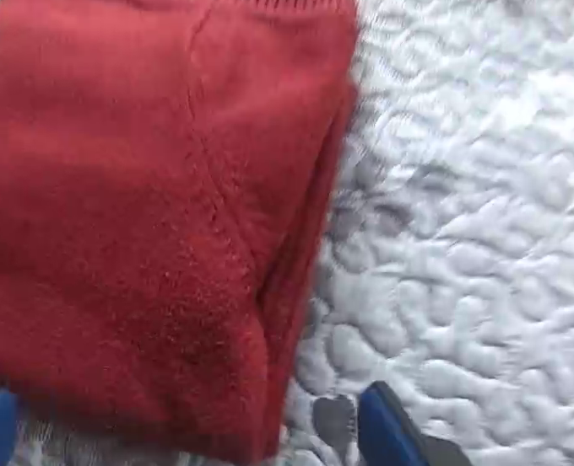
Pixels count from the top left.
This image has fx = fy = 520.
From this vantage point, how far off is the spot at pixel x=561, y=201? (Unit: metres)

Maybe 0.289 m.

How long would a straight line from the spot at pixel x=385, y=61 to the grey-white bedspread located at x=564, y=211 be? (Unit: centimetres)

approx 14.7 cm

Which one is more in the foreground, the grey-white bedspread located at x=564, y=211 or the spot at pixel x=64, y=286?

the spot at pixel x=64, y=286

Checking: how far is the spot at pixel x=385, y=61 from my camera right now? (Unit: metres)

Depth: 0.323 m.

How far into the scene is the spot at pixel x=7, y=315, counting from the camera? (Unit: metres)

Estimated at 0.228 m.

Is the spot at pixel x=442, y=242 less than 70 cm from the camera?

Yes

